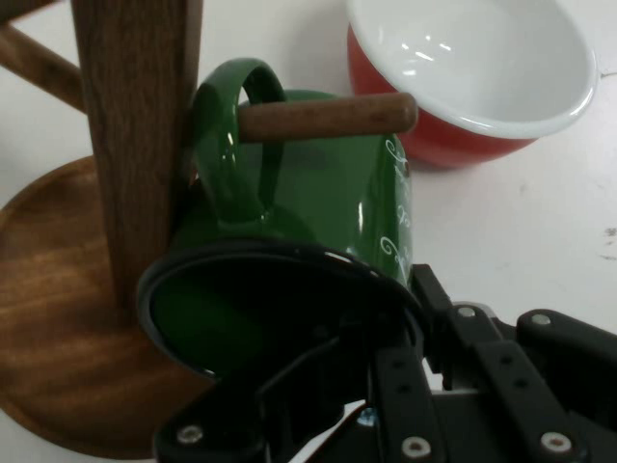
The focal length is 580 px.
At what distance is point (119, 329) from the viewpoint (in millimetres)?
265

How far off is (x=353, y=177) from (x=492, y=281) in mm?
175

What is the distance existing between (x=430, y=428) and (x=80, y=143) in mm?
270

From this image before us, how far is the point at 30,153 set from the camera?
302 mm

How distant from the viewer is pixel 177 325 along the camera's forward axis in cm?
18.8

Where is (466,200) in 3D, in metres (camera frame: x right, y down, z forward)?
(0.091, -0.018, 0.339)

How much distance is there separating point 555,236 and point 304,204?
0.765 ft

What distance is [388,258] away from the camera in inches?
6.23

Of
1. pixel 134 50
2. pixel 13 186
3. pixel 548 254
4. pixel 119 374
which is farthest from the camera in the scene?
pixel 548 254

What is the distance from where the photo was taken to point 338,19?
1.286 feet

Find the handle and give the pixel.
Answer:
[233, 134]

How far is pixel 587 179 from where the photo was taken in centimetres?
36.4

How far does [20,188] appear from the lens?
0.293 metres

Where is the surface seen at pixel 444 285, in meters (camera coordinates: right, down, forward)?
(0.072, 0.029, 0.310)

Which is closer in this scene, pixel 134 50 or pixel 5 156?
pixel 134 50

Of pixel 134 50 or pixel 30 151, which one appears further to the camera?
pixel 30 151

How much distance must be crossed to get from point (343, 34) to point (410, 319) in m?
0.276

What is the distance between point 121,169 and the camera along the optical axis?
0.172m
